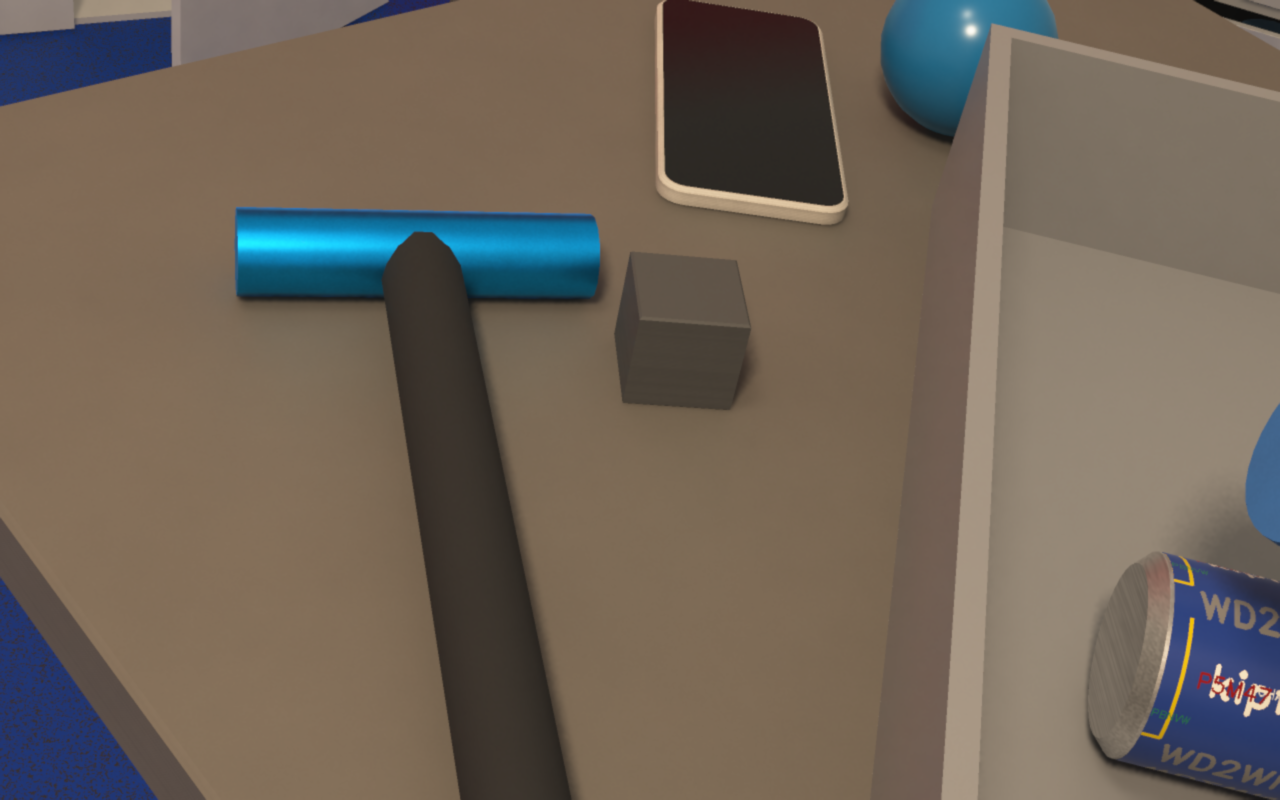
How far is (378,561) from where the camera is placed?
1.526 feet

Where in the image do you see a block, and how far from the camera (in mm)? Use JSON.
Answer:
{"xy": [681, 331], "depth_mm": 514}

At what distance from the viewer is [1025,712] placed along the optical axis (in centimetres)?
45.8

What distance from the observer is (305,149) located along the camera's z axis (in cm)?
60.5

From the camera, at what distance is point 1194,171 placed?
0.609 m

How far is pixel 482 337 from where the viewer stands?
543mm

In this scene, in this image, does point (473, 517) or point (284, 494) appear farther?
point (284, 494)

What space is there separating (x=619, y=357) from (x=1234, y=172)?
9.04 inches

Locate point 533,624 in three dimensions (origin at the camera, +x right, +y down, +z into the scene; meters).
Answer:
(-0.026, 0.055, 0.431)

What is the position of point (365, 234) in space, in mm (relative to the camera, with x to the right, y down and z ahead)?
(-83, -50, 532)

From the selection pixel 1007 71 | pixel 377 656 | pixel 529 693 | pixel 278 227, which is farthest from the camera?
pixel 1007 71

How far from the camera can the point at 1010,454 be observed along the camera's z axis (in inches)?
21.16

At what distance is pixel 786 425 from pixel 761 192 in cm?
11.4

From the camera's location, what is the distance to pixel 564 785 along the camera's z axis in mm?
395

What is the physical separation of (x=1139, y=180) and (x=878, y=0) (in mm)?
192

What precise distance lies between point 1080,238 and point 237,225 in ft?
0.979

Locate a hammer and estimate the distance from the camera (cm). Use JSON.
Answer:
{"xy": [450, 440], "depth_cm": 46.8}

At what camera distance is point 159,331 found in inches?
20.50

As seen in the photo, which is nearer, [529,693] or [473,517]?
[529,693]
